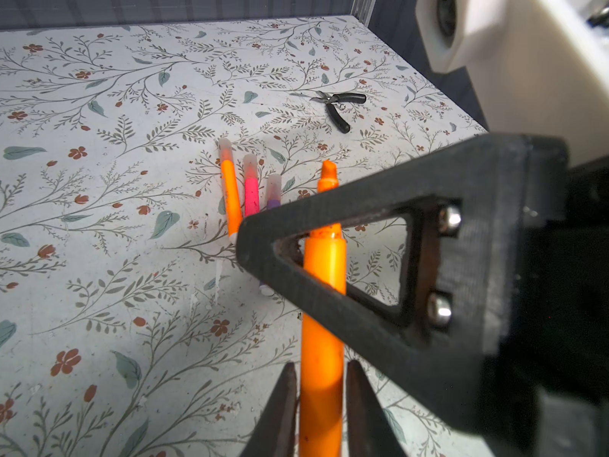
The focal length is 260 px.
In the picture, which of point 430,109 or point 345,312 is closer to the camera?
point 345,312

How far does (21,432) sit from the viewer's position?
0.18m

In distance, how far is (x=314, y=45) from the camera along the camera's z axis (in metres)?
0.51

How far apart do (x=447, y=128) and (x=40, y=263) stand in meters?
0.56

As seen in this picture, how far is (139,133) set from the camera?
0.32m

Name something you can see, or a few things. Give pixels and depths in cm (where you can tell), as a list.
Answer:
- uncapped orange pen (323, 276): 8.3 cm
- purple pen (273, 198)
- capped orange pen (230, 193): 27.8 cm

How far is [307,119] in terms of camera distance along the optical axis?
15.28 inches

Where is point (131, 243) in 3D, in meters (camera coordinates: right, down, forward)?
(-0.159, 0.013, 0.249)

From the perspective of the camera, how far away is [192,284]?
0.24m

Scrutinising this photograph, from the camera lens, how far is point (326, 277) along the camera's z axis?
3.25 inches

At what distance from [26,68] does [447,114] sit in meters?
0.63

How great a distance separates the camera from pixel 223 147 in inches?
12.26

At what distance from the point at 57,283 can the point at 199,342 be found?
12.3cm

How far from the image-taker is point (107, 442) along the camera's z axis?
0.18 meters

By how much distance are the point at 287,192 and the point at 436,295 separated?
25.8cm

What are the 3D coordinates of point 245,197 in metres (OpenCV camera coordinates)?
(-0.062, -0.031, 0.283)

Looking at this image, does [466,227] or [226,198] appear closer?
[466,227]

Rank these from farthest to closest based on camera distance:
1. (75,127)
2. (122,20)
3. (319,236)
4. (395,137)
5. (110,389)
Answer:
(122,20) → (395,137) → (75,127) → (110,389) → (319,236)
